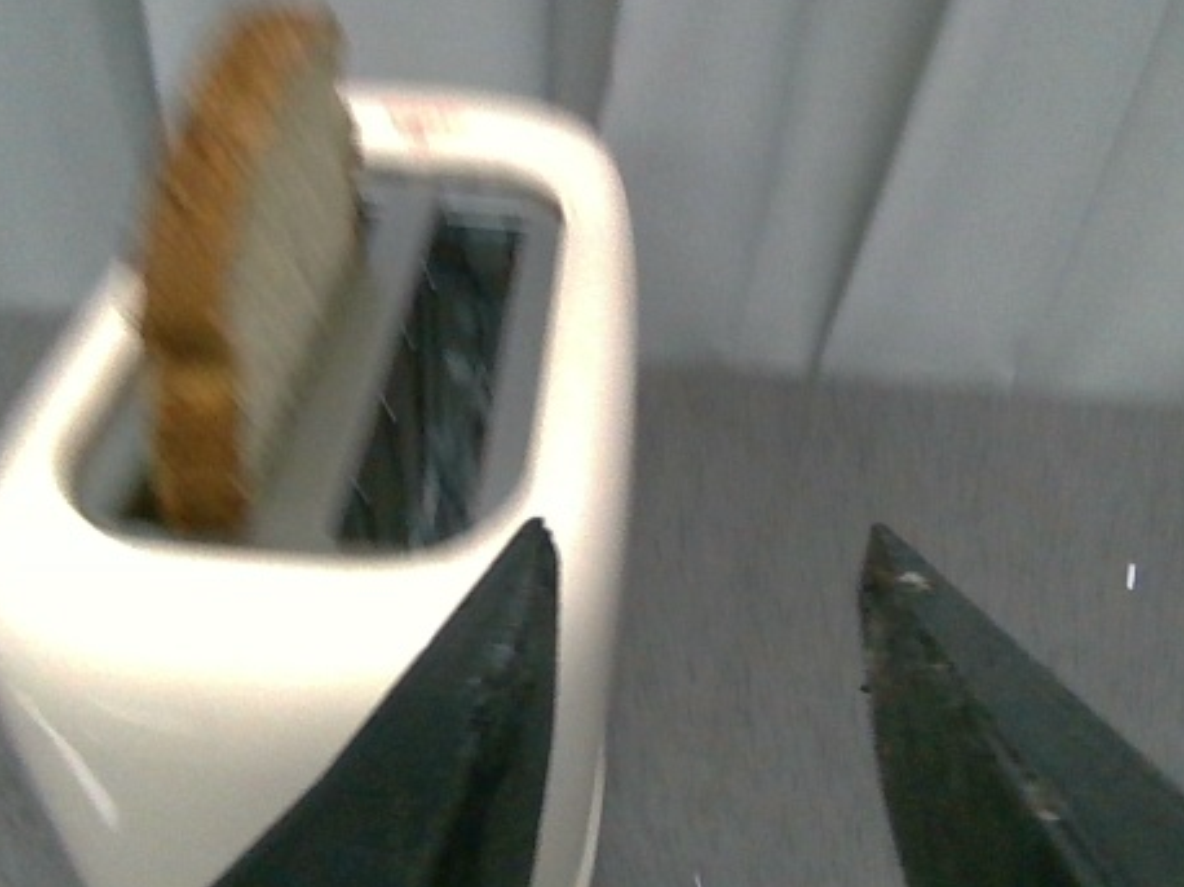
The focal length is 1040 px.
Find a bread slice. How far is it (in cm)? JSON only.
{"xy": [244, 252], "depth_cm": 16.8}
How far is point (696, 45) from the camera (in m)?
0.385
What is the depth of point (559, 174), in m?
0.304
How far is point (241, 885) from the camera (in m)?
0.059
